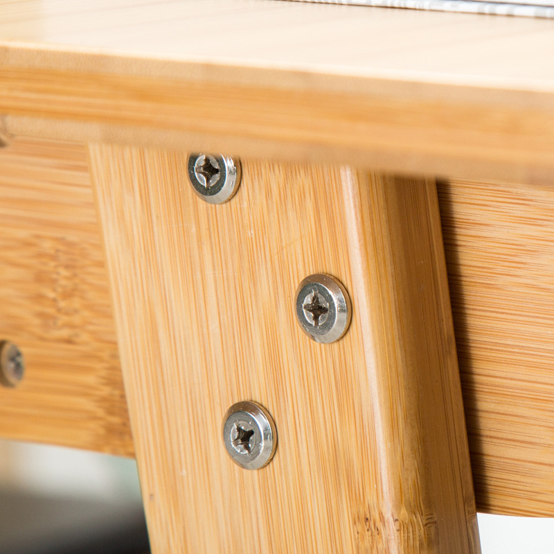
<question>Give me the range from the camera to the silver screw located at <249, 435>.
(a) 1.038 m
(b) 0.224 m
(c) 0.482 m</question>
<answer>b</answer>
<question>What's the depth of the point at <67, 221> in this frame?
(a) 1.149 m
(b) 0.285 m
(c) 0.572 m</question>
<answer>b</answer>
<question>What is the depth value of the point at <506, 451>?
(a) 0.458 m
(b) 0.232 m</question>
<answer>b</answer>
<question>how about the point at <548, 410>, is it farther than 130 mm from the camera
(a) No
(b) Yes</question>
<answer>b</answer>
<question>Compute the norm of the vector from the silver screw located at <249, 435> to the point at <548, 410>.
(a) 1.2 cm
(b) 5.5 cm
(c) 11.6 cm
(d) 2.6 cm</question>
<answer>b</answer>
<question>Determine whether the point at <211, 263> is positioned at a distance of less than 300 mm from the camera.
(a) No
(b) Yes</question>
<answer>b</answer>
